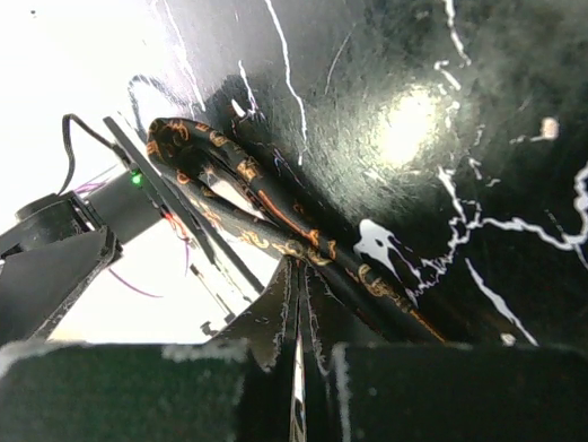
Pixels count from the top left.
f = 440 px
What's the depth to pixel [307, 320]? Tell me briefly.

9.2 centimetres.

What's the depth of pixel [210, 159] in this frame? Answer in a sentence.

The depth is 15.9 centimetres.

For pixel [440, 139] and pixel [45, 96], which is farther from the camera? Tell me briefly.

Farther: pixel [45, 96]

